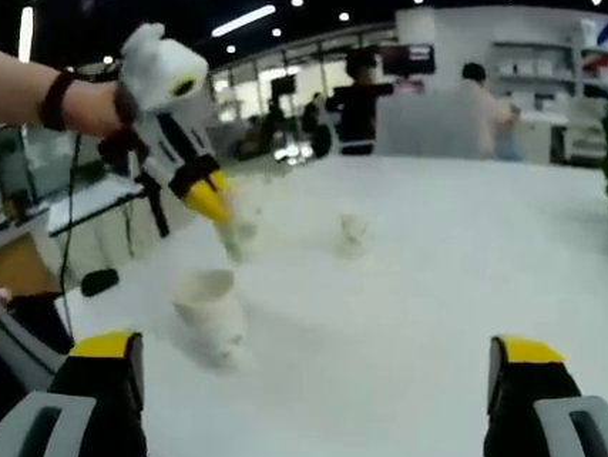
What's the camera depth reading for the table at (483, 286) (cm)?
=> 38.1
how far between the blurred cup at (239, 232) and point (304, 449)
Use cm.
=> 22.5
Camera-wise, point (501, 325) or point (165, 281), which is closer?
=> point (501, 325)
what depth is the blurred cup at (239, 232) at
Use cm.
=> 30.8
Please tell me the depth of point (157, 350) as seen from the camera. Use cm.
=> 36.3
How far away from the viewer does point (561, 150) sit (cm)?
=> 188.2
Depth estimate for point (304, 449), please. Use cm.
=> 22.3
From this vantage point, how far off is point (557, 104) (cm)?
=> 317.6
